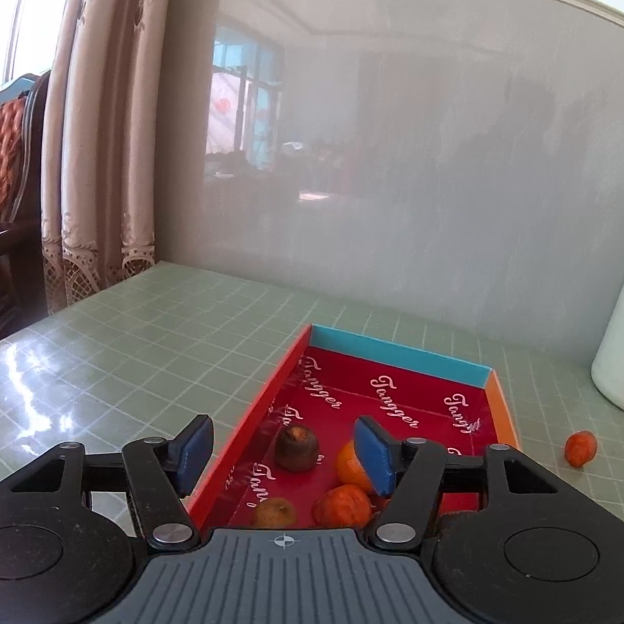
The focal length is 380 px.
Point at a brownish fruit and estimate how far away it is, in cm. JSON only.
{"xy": [275, 512], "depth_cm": 18.8}
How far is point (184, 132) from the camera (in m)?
0.571
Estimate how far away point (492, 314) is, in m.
0.486
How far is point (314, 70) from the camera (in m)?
0.458
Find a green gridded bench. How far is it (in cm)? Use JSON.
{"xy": [158, 336], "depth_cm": 39.1}
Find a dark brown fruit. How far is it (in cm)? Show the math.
Location: (296, 447)
Edges: (294, 473), (299, 425)
Apparent span = √((299 − 294)² + (473 − 425)²) = 48 px
Real span ≈ 3.3 cm
Distance from the camera = focal length × real span / apparent span = 380 × 3.3 / 48 = 26.1 cm
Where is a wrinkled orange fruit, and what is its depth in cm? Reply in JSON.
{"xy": [342, 506], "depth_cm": 19.7}
